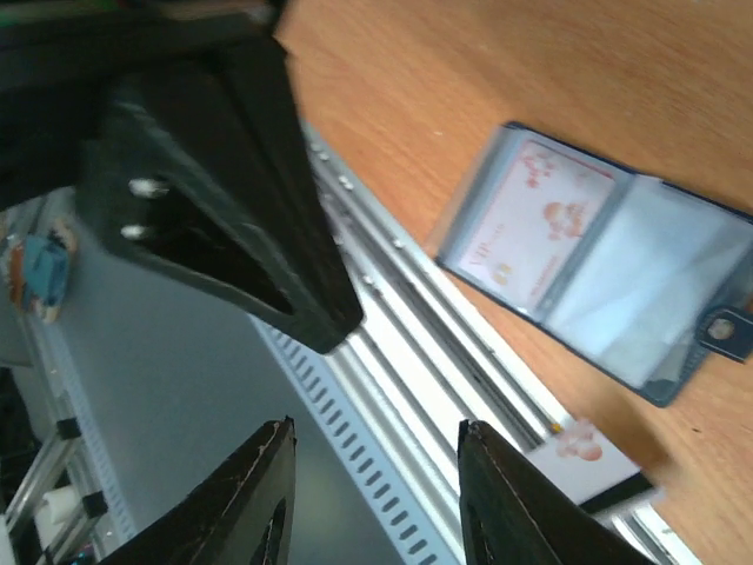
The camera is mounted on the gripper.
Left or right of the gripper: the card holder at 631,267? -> Right for the card holder at 631,267.
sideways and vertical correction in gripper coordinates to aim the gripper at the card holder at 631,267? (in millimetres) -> It's 132 mm to the right and 27 mm down in the gripper's frame.
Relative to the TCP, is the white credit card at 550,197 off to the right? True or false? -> true
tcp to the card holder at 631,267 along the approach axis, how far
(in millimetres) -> Estimated 148 mm.
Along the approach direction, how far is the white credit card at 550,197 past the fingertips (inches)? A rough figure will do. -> Approximately 7 in.
